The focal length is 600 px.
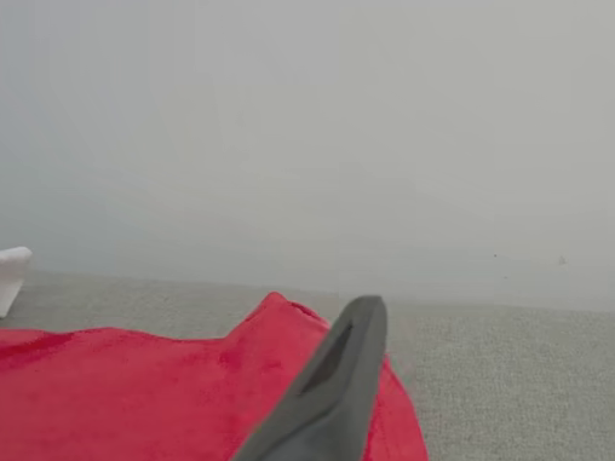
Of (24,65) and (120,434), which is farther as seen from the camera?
(24,65)

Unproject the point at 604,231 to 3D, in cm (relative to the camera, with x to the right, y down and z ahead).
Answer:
(28.7, 0.3, 54.0)

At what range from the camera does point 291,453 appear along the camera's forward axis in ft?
0.259

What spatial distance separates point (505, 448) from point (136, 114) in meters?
0.418

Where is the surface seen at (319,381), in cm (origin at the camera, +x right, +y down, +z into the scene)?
(0.2, 2.2, 9.0)

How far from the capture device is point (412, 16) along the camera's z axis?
0.478m

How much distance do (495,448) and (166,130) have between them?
15.72 inches

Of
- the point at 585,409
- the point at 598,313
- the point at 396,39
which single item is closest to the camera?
the point at 585,409

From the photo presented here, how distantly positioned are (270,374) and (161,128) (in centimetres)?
31.6

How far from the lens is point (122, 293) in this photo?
0.428m

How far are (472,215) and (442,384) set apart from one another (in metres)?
0.263

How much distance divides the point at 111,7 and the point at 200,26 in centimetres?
6.6

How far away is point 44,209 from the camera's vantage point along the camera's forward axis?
2.035 ft

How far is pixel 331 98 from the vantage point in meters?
0.525

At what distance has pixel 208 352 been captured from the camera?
34.8 centimetres

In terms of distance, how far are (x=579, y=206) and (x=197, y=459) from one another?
40.6cm

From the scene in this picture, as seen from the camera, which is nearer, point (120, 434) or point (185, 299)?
point (120, 434)

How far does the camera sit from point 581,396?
307mm

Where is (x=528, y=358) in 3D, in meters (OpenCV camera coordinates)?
(0.129, 0.078, 0.341)

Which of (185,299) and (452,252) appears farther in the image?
(452,252)

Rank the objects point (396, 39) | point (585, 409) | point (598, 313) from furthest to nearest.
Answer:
point (396, 39) → point (598, 313) → point (585, 409)

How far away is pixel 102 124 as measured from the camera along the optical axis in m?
0.570

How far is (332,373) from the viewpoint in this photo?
0.299 feet
